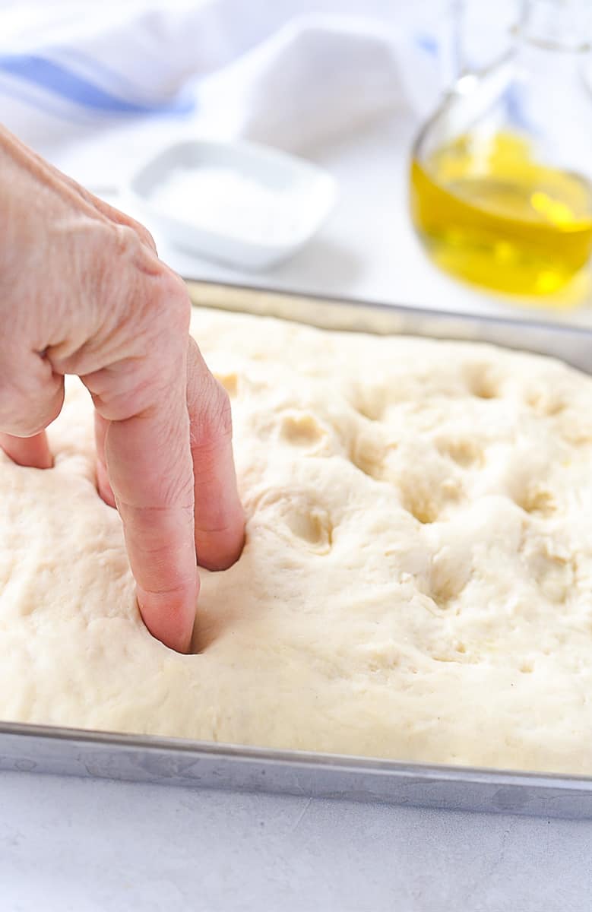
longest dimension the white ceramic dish I'd guess 3.7 in.
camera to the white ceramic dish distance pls Somewhere near 28.4 in.
